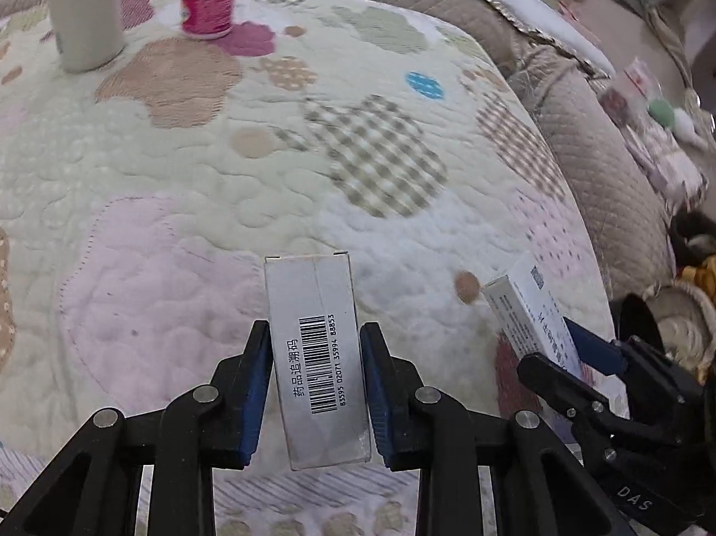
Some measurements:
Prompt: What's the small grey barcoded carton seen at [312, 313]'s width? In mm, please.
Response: My estimate is 26 millimetres.

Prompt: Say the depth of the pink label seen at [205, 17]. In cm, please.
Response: Roughly 22.6 centimetres from the viewpoint.

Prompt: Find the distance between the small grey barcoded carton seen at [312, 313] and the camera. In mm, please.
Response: 102 millimetres.

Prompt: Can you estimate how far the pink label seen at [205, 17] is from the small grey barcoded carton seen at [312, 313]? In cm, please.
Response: Just about 27.0 centimetres.

